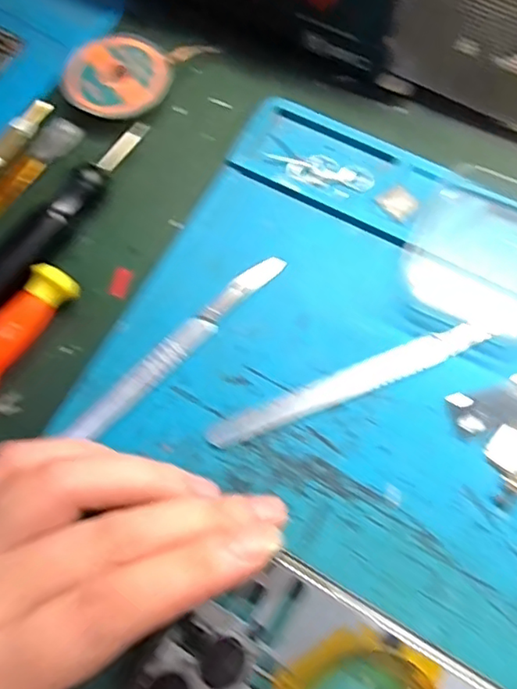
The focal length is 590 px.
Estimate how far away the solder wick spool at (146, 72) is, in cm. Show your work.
Opposite edges: (59, 89), (217, 48)
True size: about 7.4 cm
Apparent size = sqrt((217 - 59)^2 + (89 - 48)^2) = 163 px
Depth = focal length * true size / apparent size = 590 * 7.4 / 163 = 26.8 cm
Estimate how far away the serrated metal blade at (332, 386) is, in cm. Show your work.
Opposite edges: (208, 441), (483, 328)
True size: about 11.6 cm
Apparent size = sqrt((483 - 208)^2 + (441 - 328)^2) = 297 px
Depth = focal length * true size / apparent size = 590 * 11.6 / 297 = 23.0 cm
